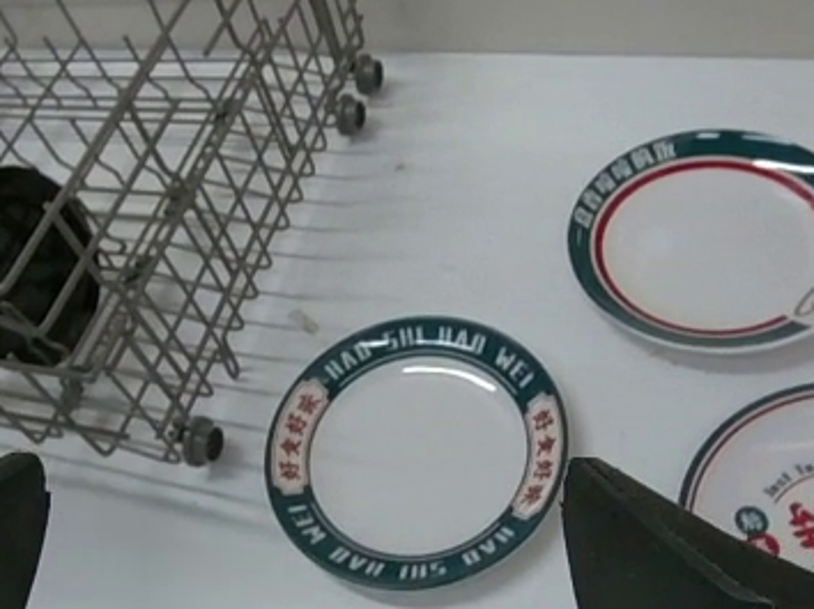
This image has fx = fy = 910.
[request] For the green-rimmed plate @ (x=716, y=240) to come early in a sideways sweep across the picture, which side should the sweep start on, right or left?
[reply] Right
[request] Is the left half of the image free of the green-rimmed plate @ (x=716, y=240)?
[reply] Yes
